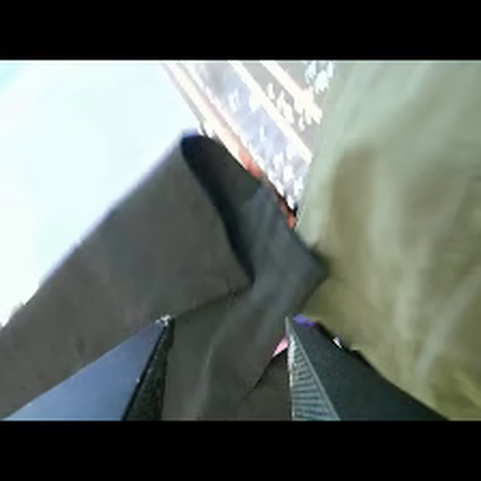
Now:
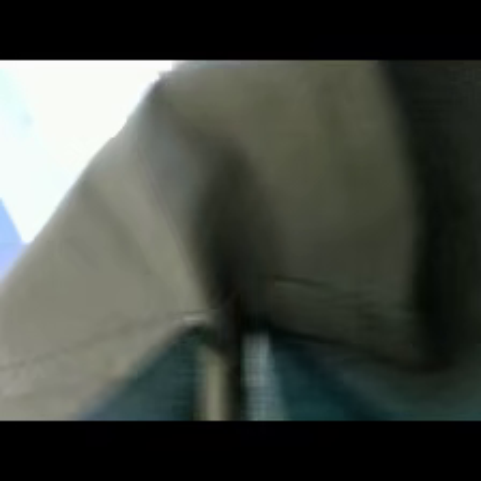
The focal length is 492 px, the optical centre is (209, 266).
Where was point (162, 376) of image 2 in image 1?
on the gripper
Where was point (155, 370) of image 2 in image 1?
on the gripper
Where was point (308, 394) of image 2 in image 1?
on the gripper
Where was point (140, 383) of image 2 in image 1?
on the gripper
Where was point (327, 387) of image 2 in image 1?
on the gripper
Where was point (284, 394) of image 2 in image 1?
on the gripper
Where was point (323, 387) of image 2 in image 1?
on the gripper
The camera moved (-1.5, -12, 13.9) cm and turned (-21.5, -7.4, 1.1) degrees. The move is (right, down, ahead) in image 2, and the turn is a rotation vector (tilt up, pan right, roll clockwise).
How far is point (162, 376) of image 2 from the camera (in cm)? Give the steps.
Match in image 1: it moves with the camera, so can't triangulate
Depth: about 11.8 cm
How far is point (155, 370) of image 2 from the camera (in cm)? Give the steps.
Match in image 1: it moves with the camera, so can't triangulate
Depth: about 12.2 cm
